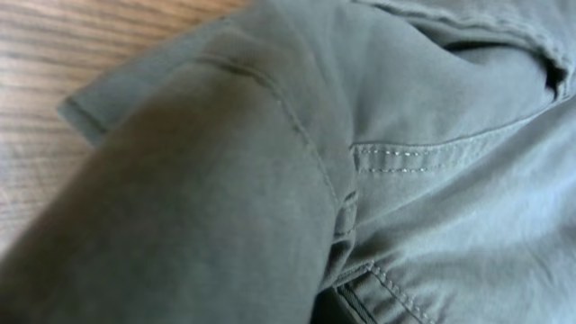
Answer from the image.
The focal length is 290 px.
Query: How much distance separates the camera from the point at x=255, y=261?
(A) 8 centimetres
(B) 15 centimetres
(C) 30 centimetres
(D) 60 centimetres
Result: (A) 8 centimetres
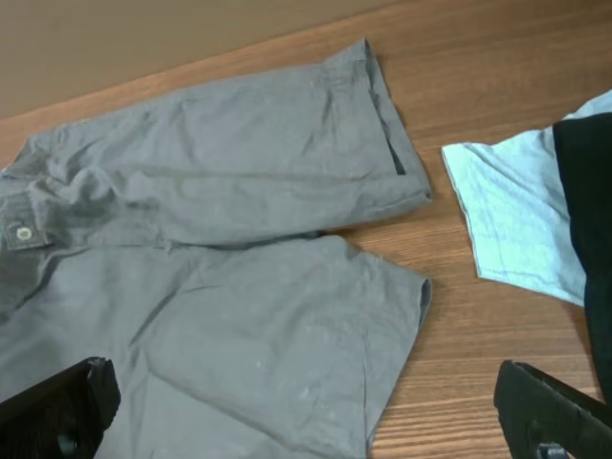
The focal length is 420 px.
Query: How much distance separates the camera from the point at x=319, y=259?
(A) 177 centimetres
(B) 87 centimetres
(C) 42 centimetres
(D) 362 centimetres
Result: (C) 42 centimetres
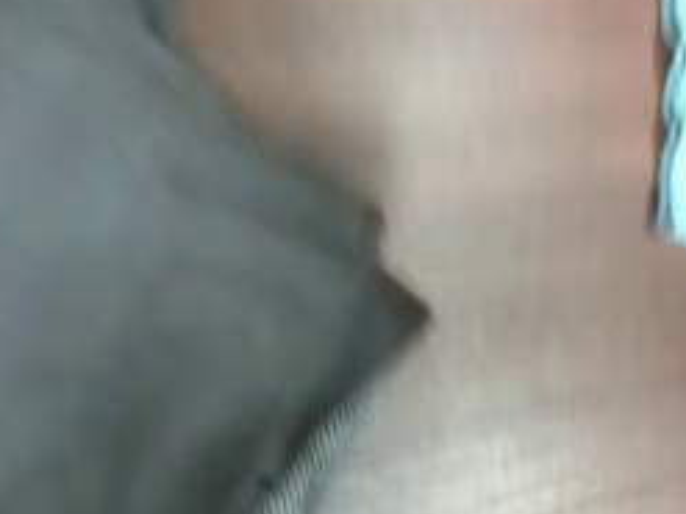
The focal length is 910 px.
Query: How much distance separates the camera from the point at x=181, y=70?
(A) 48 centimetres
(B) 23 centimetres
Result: (B) 23 centimetres
